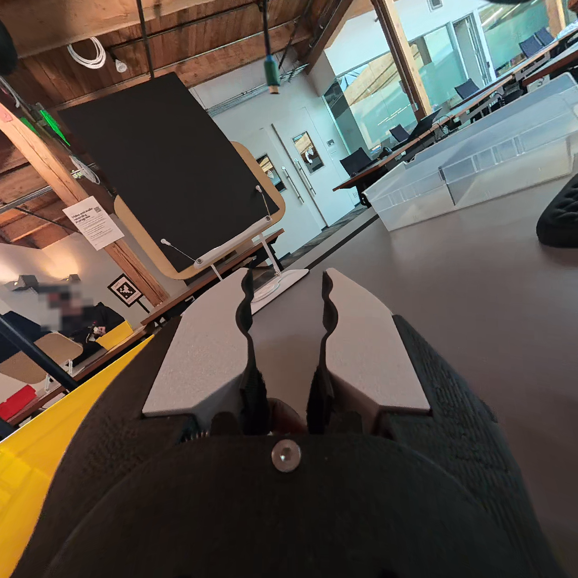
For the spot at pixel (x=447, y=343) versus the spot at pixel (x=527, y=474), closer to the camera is the spot at pixel (x=527, y=474).
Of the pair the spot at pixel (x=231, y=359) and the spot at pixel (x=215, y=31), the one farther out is the spot at pixel (x=215, y=31).
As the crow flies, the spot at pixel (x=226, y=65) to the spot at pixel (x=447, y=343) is 5.4 metres.
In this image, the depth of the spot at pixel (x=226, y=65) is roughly 3.9 metres.
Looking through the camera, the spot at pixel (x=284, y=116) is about 5.0 metres away.
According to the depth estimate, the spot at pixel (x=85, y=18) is 2.2 metres from the camera.
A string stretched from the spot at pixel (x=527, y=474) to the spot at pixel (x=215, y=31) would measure 5.3 metres.
